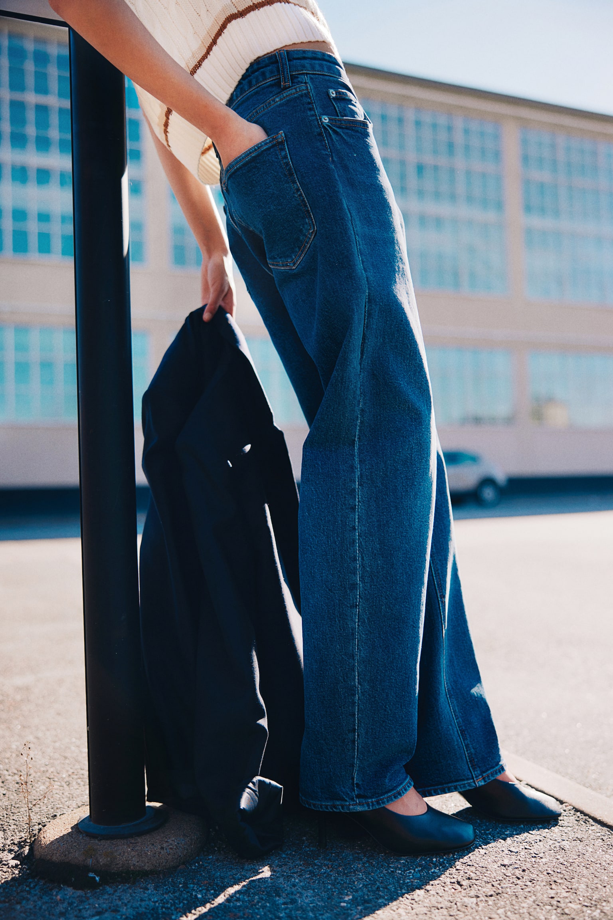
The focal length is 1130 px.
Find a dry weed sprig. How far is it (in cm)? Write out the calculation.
Location: (29, 788)
Opposite edges: (26, 742), (31, 842)
Apparent size = √((31 − 26)² + (842 − 742)²) = 100 px
Actual size ≈ 15.4 cm
Distance from the camera = focal length × actual size ÷ apparent size = 1130 × 15.4 ÷ 100 = 174.0 cm
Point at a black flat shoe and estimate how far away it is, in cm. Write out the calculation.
Location: (416, 831)
Opposite edges: (351, 818), (473, 837)
Apparent size = √((473 − 351)² + (837 − 818)²) = 123 px
Actual size ≈ 16.4 cm
Distance from the camera = focal length × actual size ÷ apparent size = 1130 × 16.4 ÷ 123 = 150.7 cm
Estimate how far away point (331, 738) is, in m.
1.50
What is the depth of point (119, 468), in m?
1.54
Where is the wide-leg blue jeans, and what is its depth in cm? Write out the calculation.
Location: (359, 447)
Opposite edges: (299, 50), (409, 784)
Apparent size = √((409 − 299)² + (784 − 50)²) = 742 px
Actual size ≈ 100.3 cm
Distance from the camera = focal length × actual size ÷ apparent size = 1130 × 100.3 ÷ 742 = 152.7 cm
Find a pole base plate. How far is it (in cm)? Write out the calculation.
Location: (114, 855)
Opposite edges: (33, 858), (206, 838)
Apparent size = √((206 − 33)² + (858 − 838)²) = 174 px
Actual size ≈ 22.7 cm
Distance from the camera = focal length × actual size ÷ apparent size = 1130 × 22.7 ÷ 174 = 147.4 cm
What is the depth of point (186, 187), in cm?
179.6
